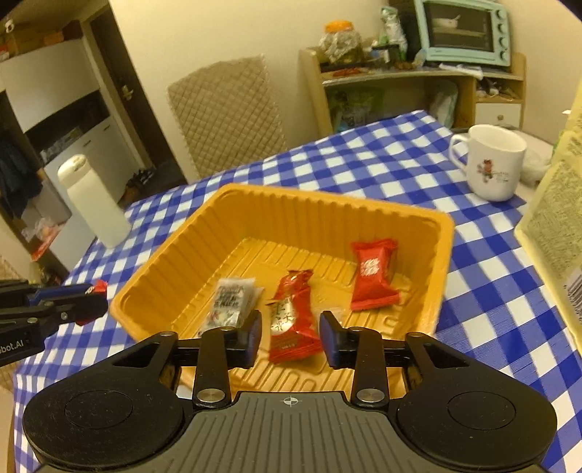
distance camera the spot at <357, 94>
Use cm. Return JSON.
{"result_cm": 108}
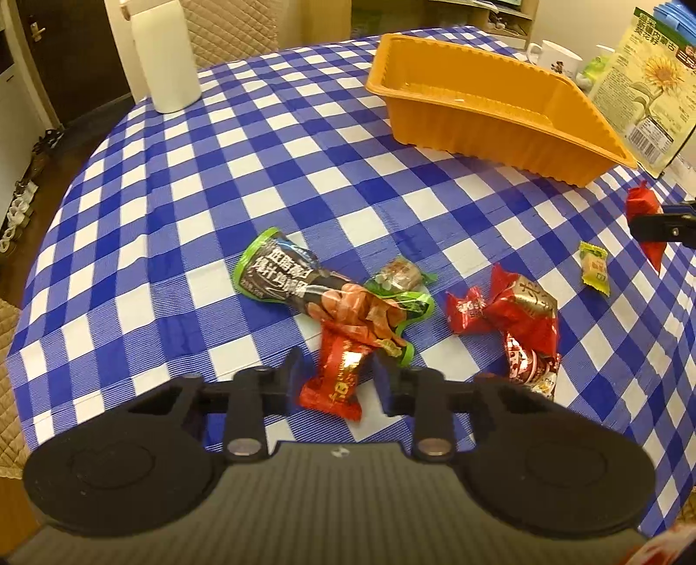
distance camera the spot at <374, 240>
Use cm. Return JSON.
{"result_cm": 22}
